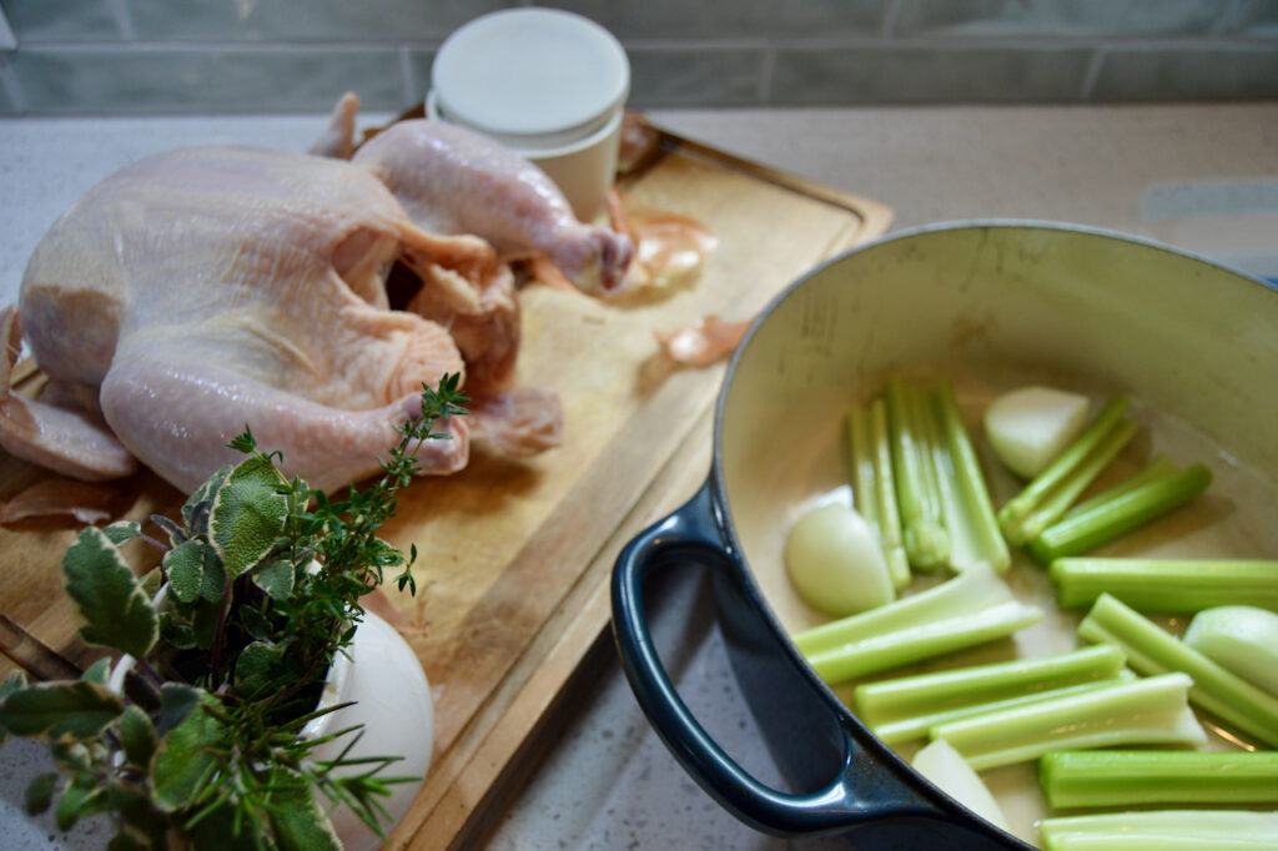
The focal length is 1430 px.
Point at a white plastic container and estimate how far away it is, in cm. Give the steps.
Location: (538, 95)
Edges: (457, 31), (615, 154)
Apparent size = sqrt((615 - 457)^2 + (154 - 31)^2) = 200 px
True size: about 9.3 cm
Distance = focal length * true size / apparent size = 1430 * 9.3 / 200 = 66.5 cm
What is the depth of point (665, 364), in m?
0.632
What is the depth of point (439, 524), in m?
0.567
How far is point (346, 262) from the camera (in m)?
0.555
